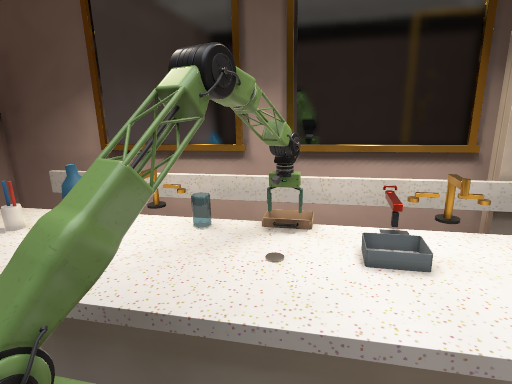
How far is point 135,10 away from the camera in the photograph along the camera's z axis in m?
1.780

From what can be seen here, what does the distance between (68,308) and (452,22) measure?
180.4 cm

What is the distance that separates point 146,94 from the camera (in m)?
1.889

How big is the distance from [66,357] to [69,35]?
1.788m

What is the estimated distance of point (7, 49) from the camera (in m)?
2.045

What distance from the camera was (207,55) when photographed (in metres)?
0.695

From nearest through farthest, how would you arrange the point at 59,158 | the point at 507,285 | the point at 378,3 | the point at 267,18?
the point at 507,285 → the point at 378,3 → the point at 267,18 → the point at 59,158

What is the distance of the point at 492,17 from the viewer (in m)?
1.419

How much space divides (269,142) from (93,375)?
3.058 feet

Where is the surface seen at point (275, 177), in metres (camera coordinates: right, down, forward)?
(0.067, -0.050, 1.110)

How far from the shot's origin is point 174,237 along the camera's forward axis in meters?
1.203

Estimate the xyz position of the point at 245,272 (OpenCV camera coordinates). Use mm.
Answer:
(-30, 233, 935)

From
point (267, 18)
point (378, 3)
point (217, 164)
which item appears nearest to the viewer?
point (378, 3)

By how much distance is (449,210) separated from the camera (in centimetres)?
128.7

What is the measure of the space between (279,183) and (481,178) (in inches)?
44.98

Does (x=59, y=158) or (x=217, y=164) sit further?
(x=59, y=158)

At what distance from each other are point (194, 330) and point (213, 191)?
993 millimetres

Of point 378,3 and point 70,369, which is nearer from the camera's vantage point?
point 70,369

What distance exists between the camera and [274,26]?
65.44 inches

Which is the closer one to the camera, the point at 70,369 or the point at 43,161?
the point at 70,369

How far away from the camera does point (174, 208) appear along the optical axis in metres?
2.063

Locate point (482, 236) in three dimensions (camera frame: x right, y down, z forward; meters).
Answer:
(0.804, 0.158, 1.147)

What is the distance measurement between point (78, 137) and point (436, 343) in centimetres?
218.9
